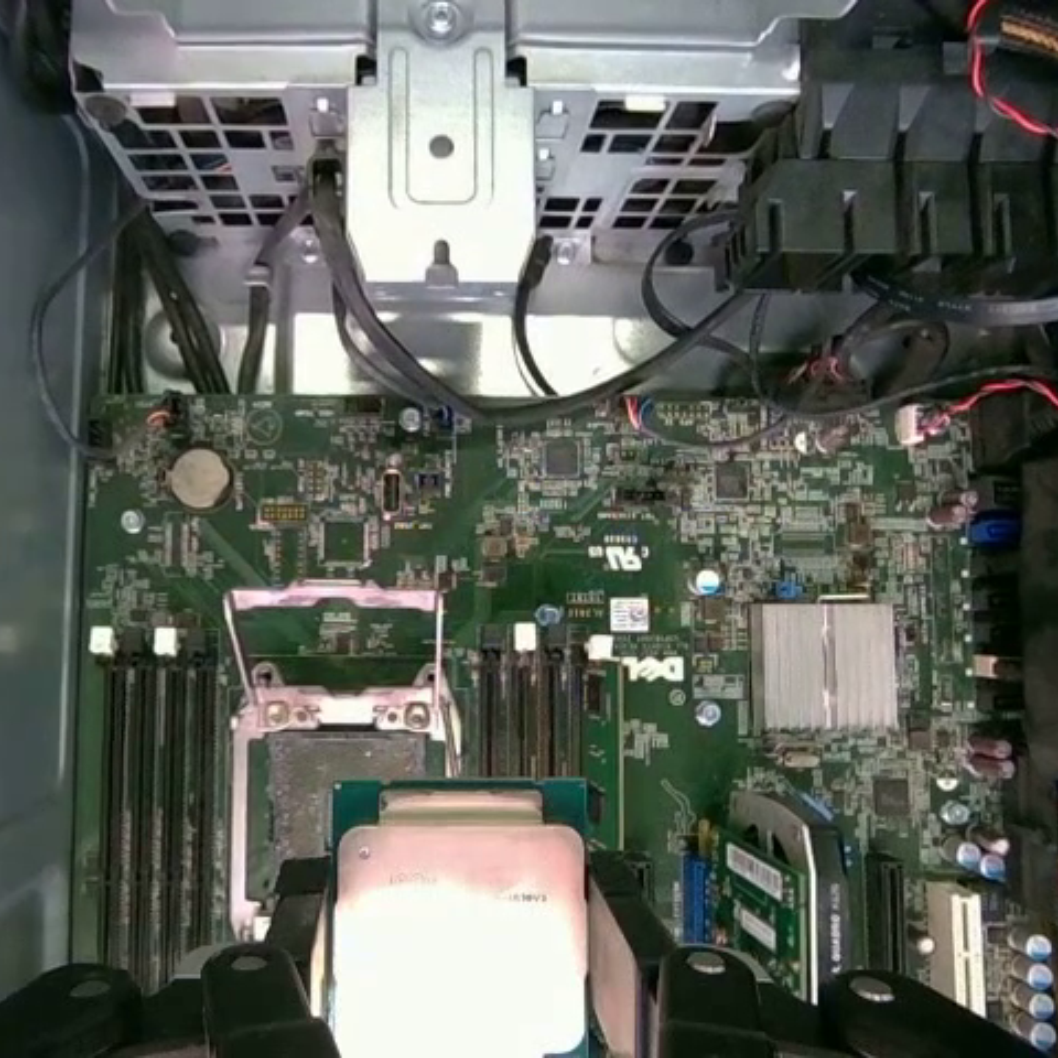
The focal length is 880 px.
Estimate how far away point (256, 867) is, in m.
0.286
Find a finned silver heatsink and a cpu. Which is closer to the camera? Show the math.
Finned silver heatsink: pixel (825, 668), depth: about 28.3 cm
Cpu: pixel (446, 918), depth: about 14.0 cm
Comparison: 14.0 < 28.3
Closer: cpu
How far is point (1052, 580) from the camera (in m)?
0.257
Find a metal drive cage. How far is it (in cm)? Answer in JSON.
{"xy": [433, 133], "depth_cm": 22.4}
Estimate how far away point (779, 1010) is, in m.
0.104
